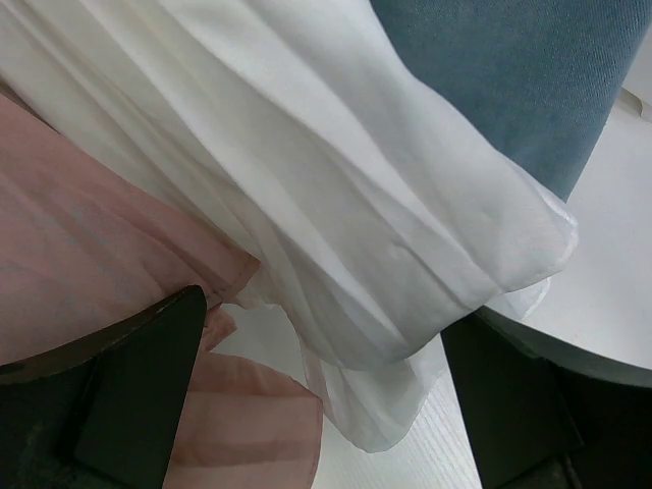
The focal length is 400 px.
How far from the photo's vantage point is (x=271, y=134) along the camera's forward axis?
0.371 ft

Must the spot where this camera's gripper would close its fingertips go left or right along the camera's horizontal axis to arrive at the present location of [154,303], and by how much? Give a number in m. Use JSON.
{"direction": "left", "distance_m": 0.055}

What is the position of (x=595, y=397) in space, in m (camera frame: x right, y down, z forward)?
(0.044, 0.024, 0.064)

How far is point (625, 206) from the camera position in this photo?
0.406 metres

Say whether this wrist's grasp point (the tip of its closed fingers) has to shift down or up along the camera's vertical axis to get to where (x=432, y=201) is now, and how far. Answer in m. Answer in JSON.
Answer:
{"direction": "up", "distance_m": 0.032}

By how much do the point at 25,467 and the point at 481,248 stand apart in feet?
0.353

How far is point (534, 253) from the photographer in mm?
108

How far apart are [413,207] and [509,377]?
0.049 metres

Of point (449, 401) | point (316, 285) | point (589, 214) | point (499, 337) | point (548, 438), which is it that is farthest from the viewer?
point (589, 214)

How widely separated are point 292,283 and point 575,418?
0.084 metres

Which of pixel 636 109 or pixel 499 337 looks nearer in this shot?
pixel 499 337

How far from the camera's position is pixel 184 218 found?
0.436ft

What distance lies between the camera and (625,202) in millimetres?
408

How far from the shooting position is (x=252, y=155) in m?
0.116

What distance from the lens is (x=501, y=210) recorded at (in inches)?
4.23

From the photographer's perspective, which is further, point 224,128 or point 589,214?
point 589,214

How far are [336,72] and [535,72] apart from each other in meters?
0.172

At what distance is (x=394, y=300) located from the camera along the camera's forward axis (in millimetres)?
119

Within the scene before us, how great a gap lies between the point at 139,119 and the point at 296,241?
0.062 meters

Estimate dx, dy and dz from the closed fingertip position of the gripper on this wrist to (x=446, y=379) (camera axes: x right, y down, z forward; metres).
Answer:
(0.108, 0.097, 0.202)

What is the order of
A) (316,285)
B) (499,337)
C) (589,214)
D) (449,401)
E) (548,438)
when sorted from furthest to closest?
(589,214) → (449,401) → (316,285) → (499,337) → (548,438)

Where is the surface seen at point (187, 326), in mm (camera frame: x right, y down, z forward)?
(-46, 26, 131)

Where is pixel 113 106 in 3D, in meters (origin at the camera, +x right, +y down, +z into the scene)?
(-0.066, -0.044, 0.122)

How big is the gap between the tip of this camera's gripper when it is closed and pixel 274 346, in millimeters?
236

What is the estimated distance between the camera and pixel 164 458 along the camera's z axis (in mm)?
112

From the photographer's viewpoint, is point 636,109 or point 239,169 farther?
point 636,109

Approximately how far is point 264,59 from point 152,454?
11.1cm
